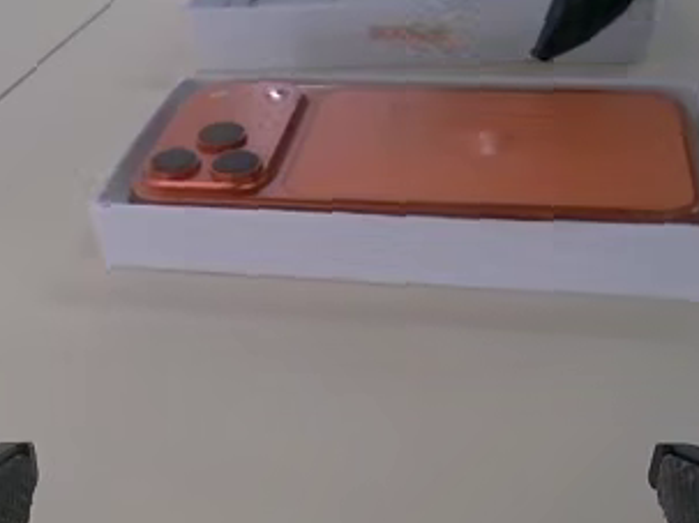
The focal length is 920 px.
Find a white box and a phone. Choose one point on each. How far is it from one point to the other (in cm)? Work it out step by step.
White box: pixel (347, 10), depth ≈ 35.4 cm
Phone: pixel (409, 148), depth ≈ 26.6 cm
Gap across the image ≈ 7.9 cm
Depth gap = 35.4 - 26.6 = 8.8 cm
Distance = √(gap across the image² + depth gap²) = √(7.9² + 8.8²) = 11.8 cm
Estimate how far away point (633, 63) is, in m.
0.332
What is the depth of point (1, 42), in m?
0.430
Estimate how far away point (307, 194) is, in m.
0.252
